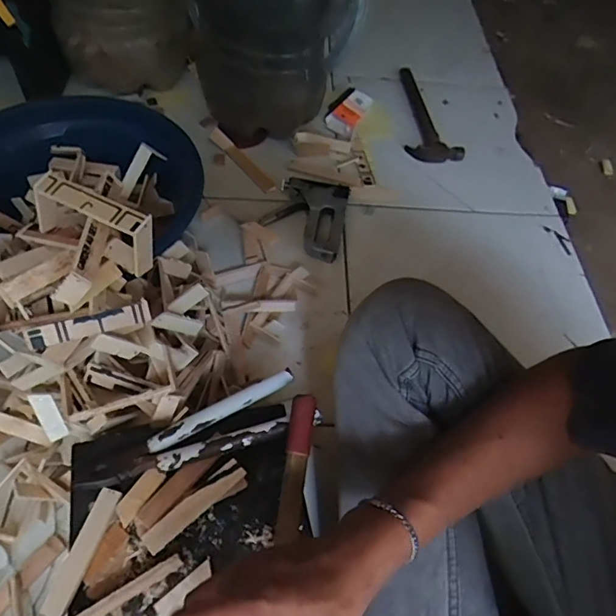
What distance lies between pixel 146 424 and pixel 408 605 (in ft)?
0.974

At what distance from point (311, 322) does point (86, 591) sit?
16.16 inches

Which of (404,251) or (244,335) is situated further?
(404,251)

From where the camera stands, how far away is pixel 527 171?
864mm

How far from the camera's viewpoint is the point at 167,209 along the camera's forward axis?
77.4cm

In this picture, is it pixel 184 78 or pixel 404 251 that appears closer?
pixel 404 251

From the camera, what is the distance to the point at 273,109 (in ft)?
2.666

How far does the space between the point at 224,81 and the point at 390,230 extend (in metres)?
0.363

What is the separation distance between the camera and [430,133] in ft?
2.933

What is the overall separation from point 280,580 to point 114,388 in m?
0.287

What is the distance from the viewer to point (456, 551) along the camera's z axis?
15.66 inches

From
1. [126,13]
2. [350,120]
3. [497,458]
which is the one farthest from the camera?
[350,120]

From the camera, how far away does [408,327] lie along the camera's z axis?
428mm

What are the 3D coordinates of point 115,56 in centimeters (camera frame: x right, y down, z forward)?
(-33.3, -43.5, 83.6)

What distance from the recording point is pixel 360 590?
0.300 metres

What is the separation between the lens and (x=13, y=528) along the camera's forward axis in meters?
0.521

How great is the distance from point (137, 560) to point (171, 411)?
0.131m

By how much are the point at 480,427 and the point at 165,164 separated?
21.87 inches

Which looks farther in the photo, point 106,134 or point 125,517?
point 106,134

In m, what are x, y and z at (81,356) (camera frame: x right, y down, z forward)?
(-0.228, 0.049, 0.488)

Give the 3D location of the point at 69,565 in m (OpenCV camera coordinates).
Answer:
(-0.195, 0.210, 0.394)

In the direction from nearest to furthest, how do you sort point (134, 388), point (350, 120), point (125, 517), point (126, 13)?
point (125, 517), point (134, 388), point (126, 13), point (350, 120)

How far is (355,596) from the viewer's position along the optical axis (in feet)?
0.976
